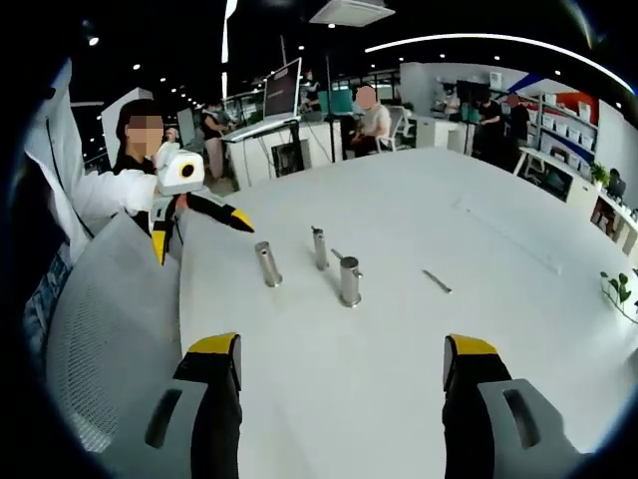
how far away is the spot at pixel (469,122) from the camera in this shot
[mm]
2704 mm

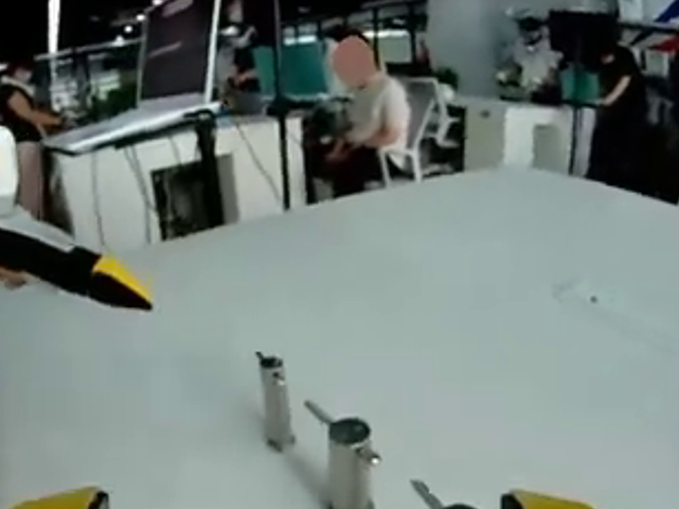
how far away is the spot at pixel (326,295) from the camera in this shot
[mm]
470 mm

